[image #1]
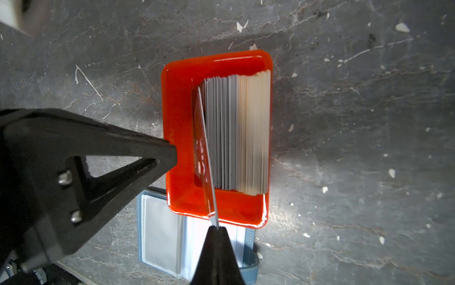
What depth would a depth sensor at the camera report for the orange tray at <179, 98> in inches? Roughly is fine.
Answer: The depth at the orange tray at <179, 98> is 6 in.
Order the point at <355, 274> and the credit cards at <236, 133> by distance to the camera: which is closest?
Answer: Comparing the point at <355, 274> with the credit cards at <236, 133>, the nearer to the camera is the credit cards at <236, 133>.
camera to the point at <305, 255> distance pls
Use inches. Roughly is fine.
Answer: The camera is separated from the point at <305, 255> by 6 in.
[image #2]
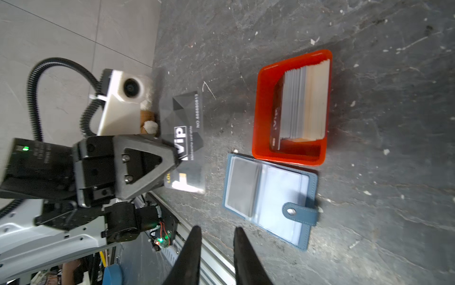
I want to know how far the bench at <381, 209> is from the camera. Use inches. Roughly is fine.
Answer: In this image, the depth of the bench at <381, 209> is roughly 7 in.
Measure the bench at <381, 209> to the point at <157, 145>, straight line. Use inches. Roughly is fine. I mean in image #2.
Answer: The Euclidean distance from the bench at <381, 209> to the point at <157, 145> measures 10 in.
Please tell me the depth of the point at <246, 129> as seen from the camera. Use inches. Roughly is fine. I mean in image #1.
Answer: The point at <246, 129> is at a depth of 5 in.
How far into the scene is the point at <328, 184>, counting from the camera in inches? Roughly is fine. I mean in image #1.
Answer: The depth at the point at <328, 184> is 6 in.
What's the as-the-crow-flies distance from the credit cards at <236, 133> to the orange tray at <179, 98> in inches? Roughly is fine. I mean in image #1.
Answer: The direct distance between the credit cards at <236, 133> and the orange tray at <179, 98> works out to 3 in.
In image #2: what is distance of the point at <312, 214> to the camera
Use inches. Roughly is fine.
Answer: Relative to the camera, the point at <312, 214> sits at a depth of 8 in.
